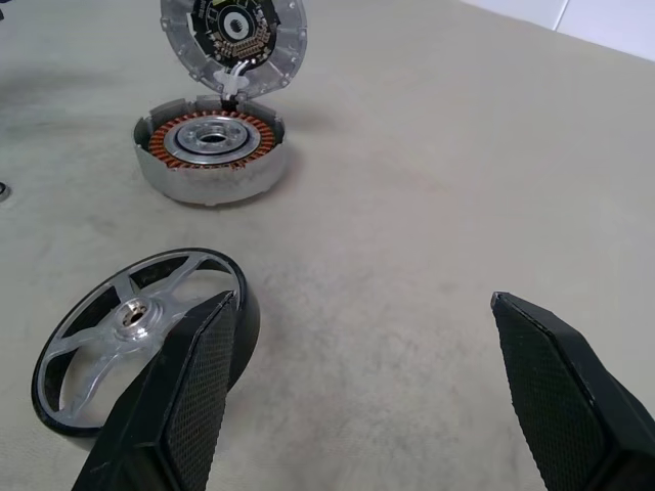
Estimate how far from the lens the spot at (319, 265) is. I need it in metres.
The camera is 0.220m from the spot at (319, 265).
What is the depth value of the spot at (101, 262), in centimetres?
It's about 21.0cm away.
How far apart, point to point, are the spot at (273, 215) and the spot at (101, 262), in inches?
Somewhere around 3.9in.
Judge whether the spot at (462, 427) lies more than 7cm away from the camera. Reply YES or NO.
YES.
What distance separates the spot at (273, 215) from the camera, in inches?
About 9.9in from the camera.
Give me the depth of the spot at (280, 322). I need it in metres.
Roughly 0.190m from the viewpoint.
